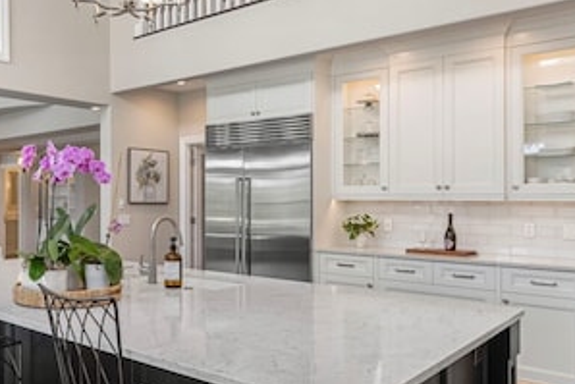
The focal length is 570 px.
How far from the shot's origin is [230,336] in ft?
6.56

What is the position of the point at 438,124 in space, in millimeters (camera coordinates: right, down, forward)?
(1144, -538, 4877)

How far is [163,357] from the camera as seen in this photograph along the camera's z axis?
1.73 m

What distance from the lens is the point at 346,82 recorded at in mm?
5345

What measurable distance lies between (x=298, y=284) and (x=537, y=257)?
7.67 feet

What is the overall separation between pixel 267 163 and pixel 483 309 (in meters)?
3.13

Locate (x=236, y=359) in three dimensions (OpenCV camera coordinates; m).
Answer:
(-0.16, 0.51, 1.72)

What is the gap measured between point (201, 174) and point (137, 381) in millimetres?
4660

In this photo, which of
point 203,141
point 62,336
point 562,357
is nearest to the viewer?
point 62,336

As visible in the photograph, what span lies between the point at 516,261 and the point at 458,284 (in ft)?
1.35

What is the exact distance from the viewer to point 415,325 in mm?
2302

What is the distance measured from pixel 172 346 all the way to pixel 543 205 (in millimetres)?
3795

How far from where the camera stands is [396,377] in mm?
1632

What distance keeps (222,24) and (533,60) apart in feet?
8.40

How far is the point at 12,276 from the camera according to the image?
326cm

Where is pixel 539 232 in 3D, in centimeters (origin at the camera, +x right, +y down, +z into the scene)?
(185, 31, 489)

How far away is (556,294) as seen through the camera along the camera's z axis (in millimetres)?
4264

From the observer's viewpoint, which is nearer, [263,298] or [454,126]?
[263,298]

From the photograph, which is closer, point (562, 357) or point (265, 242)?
point (562, 357)

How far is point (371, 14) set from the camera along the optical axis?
4.60 meters

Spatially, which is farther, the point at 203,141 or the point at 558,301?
the point at 203,141

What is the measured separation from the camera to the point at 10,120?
8760 millimetres

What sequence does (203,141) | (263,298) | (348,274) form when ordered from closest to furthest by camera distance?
1. (263,298)
2. (348,274)
3. (203,141)
